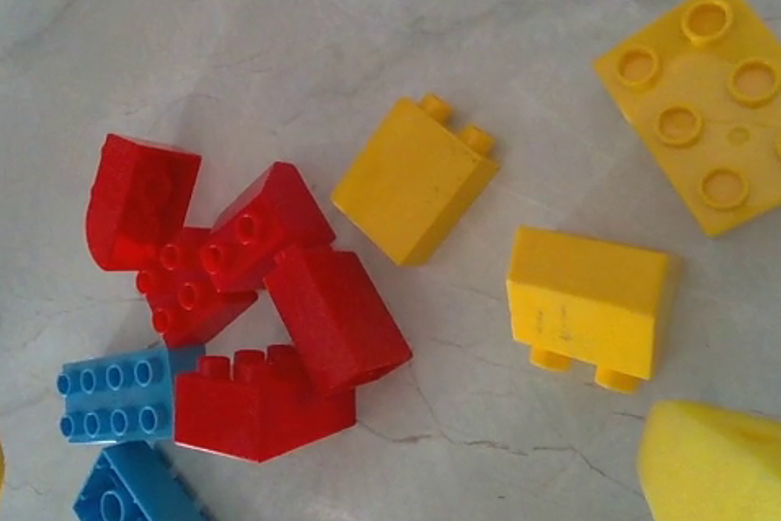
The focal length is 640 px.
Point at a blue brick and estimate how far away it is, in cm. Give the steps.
Position in the image: (116, 394)
Endpoints: (129, 353), (134, 440)
Apparent size = √((134 - 129)² + (440 - 353)²) = 87 px
Physical size ≈ 3.0 cm
Depth = focal length · physical size / apparent size = 640 · 3.0 / 87 = 22.1 cm
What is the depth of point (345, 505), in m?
0.202
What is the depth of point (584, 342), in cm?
14.5
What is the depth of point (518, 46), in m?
0.182
